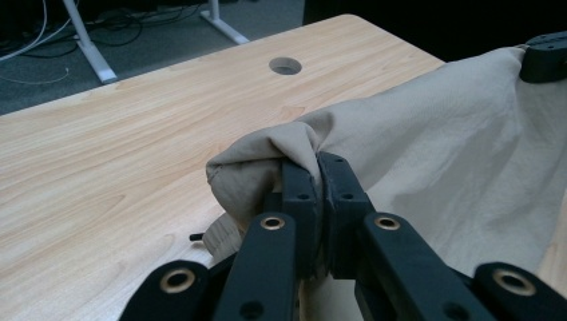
whether point (198, 19) is farther from the viewer than the bunched fabric at (268, 157)
Yes.

In terms of distance to the camera, which is greater: point (100, 58) or point (197, 24)?
Point (197, 24).

How far back from the lens is point (193, 82)? (Unit: cm)
~39.3 centimetres.

Point (34, 206) closer than point (16, 56)?
Yes.

Let me know whether point (351, 87) is farther from the camera than 20 centimetres.
Yes.

How far is the bunched fabric at (268, 157) located from point (197, 24)? (Unit: cm)
~204.2 centimetres.

